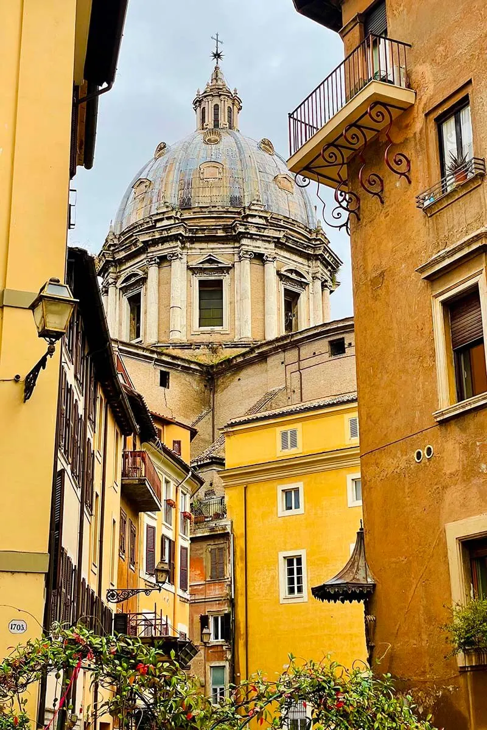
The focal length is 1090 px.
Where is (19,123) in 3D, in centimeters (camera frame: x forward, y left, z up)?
(1424, 294, 316)

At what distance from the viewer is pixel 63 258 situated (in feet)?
45.3

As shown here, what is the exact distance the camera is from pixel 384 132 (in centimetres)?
1766

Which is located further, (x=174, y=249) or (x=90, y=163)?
(x=174, y=249)

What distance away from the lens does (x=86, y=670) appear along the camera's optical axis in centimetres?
890

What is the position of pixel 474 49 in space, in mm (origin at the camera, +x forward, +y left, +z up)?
(15938, -3387, 4628)

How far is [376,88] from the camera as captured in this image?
1684 cm

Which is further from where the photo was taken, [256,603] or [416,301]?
[256,603]

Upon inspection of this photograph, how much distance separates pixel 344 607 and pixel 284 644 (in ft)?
8.76

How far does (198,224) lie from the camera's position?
73.2 m

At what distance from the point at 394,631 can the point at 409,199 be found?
21.4 ft

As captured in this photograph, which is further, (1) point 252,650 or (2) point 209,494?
(2) point 209,494

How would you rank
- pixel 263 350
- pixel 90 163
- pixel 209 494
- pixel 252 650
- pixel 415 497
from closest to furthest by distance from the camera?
pixel 415 497
pixel 90 163
pixel 252 650
pixel 209 494
pixel 263 350

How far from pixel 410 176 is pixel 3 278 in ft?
22.3

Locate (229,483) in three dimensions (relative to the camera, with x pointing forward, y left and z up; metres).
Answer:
(44.06, 0.56, -4.82)

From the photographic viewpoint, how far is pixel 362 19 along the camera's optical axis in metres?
19.4

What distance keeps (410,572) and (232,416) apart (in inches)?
1967

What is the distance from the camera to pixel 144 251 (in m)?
74.2

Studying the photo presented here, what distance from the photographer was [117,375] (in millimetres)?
28156

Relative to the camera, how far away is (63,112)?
14.5m

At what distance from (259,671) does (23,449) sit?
15.9ft

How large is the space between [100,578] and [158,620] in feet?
27.4

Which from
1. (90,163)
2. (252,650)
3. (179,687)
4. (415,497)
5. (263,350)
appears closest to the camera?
(179,687)
